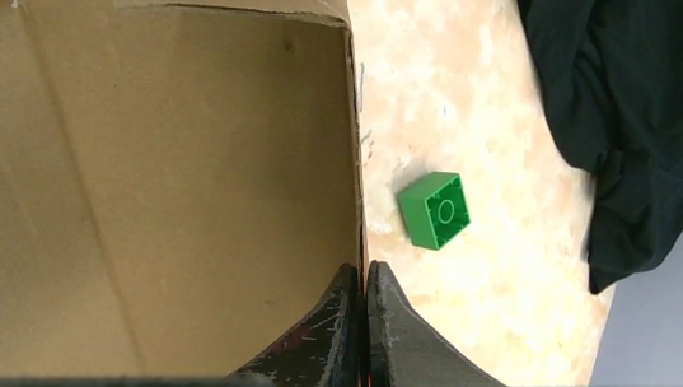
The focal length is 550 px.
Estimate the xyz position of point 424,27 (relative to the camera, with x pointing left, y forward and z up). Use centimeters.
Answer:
(-4.6, 30.4, 9.2)

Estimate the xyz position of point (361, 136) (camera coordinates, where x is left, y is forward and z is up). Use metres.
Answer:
(-0.011, 0.281, 0.029)

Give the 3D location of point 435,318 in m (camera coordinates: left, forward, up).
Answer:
(-0.058, 0.335, -0.077)

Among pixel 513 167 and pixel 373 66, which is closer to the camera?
pixel 373 66

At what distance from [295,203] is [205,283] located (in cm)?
4.5

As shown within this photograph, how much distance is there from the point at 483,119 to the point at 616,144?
0.498ft

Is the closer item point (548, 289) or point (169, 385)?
point (169, 385)

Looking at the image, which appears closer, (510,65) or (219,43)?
(219,43)

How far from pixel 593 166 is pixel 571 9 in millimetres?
135

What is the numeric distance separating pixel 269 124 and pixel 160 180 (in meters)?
0.041

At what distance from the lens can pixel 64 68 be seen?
0.533ft

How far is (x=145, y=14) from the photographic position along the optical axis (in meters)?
0.150

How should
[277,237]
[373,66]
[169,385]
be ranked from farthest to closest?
[373,66] → [277,237] → [169,385]

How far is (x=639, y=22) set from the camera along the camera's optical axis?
0.405 meters

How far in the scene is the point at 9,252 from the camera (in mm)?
168

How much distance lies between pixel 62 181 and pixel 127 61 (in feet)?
0.146

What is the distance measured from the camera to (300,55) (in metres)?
0.146

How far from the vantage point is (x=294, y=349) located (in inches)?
3.44

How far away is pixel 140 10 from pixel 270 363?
4.19 inches

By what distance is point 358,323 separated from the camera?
105 mm

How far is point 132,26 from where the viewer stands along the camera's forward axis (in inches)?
6.02

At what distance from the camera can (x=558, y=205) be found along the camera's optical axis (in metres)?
0.421

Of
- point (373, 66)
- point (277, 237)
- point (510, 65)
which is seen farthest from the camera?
point (510, 65)
